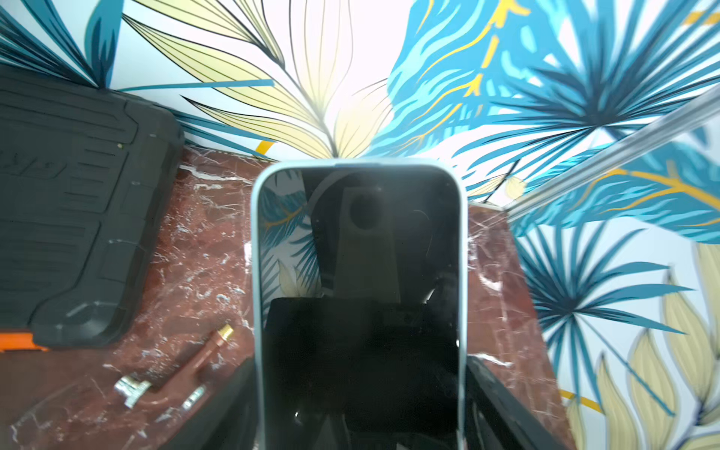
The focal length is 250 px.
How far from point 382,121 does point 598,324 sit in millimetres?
618

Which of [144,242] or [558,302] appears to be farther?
[558,302]

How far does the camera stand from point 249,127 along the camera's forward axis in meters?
0.41

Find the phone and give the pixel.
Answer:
(358, 234)

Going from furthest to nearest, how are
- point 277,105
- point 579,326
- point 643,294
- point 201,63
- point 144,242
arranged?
1. point 579,326
2. point 643,294
3. point 277,105
4. point 201,63
5. point 144,242

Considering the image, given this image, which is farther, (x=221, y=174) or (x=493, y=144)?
(x=493, y=144)

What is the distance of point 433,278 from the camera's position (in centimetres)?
9.3

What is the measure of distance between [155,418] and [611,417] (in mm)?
799

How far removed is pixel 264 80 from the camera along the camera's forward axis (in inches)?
13.46

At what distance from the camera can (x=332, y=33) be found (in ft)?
0.98

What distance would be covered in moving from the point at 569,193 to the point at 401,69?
0.56m

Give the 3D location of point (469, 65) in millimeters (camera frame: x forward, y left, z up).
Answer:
(353, -155, 208)

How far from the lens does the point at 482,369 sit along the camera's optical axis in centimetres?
8.2

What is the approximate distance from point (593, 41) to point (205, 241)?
1.968ft

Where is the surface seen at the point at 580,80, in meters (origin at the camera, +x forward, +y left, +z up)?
(0.391, -0.345, 0.210)

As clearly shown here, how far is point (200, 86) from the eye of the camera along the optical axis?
1.116 feet

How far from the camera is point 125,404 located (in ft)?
0.90

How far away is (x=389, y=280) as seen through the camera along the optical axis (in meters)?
0.10
